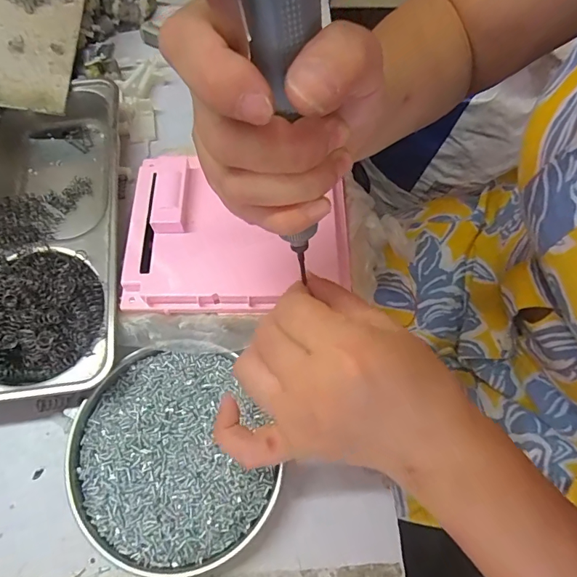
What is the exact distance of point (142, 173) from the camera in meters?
0.329

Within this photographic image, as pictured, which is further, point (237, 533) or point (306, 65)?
point (237, 533)

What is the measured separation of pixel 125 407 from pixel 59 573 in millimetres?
102

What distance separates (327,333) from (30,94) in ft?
1.144

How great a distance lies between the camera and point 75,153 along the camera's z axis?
1.299 feet

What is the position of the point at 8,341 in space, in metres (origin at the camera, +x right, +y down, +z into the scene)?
(-0.186, 0.035, 0.279)

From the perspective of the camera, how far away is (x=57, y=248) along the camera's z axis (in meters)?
0.316

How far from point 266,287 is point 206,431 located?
4.06 inches

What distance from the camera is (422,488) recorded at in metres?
0.225

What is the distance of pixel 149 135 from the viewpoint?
1.335 feet

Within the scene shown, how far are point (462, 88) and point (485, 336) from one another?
0.211m

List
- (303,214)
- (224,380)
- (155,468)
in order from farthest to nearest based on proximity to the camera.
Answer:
(224,380) → (155,468) → (303,214)

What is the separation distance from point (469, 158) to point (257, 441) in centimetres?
64.7

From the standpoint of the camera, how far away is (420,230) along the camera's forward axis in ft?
1.502

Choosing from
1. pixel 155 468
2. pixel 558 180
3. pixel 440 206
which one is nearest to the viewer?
pixel 558 180

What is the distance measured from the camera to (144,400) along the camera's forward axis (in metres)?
0.294

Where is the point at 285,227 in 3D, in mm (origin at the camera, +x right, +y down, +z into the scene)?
(-2, -26, 180)

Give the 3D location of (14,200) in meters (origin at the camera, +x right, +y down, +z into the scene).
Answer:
(-0.237, -0.077, 0.358)

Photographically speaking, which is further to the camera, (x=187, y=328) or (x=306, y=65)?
(x=187, y=328)

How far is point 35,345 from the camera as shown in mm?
276

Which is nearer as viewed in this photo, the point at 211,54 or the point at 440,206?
the point at 211,54

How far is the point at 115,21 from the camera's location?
1.481ft

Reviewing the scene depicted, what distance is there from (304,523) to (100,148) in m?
0.355
